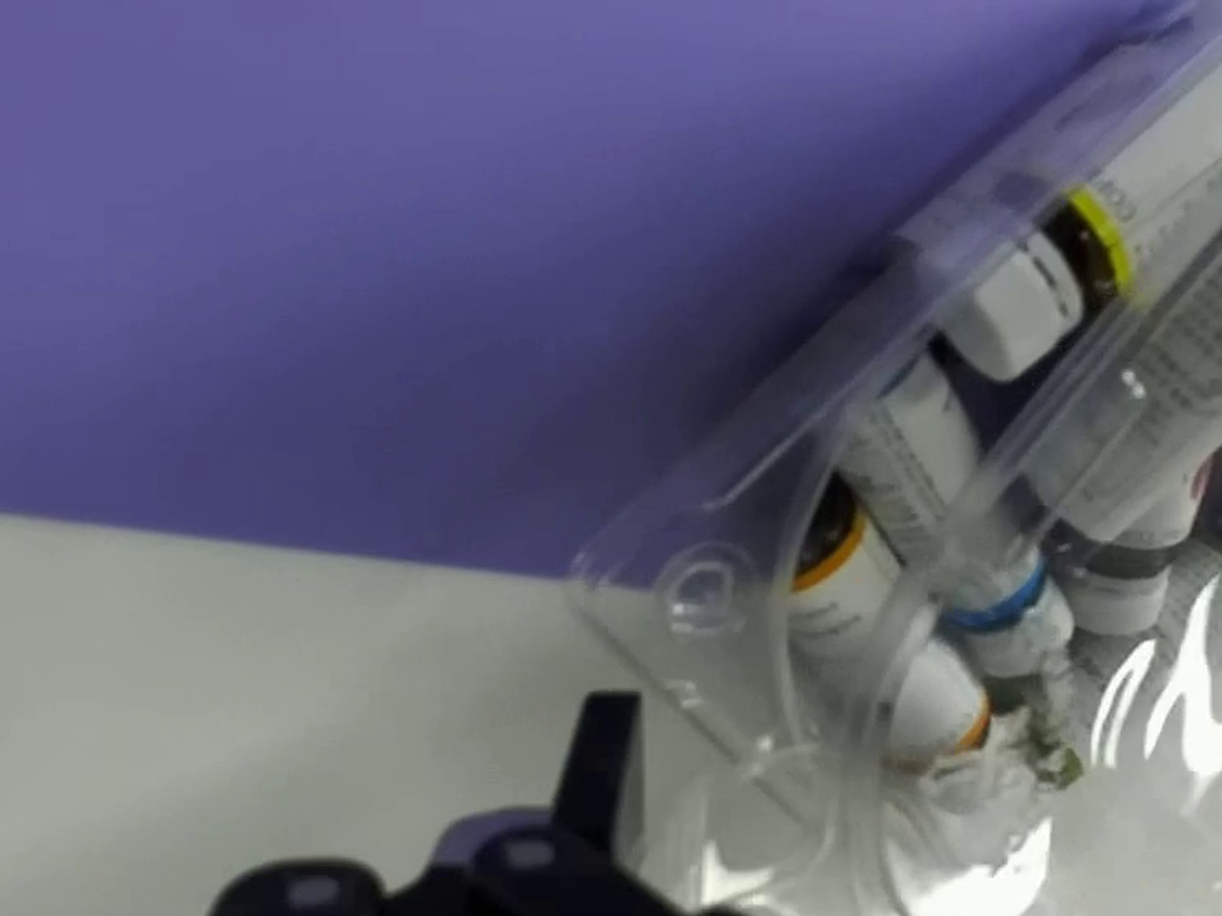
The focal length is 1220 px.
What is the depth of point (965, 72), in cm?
20.9
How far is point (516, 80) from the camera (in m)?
0.183
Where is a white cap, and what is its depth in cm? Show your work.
Position in the image: (1018, 313)
Endpoints: (964, 360), (1070, 266)
Size in the image = sqrt((1070 - 964)^2 + (360 - 266)^2) = 142 px
True size: about 2.1 cm
Depth = focal length * true size / size in the image = 1220 * 2.1 / 142 = 18.0 cm
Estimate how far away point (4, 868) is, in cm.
20.4
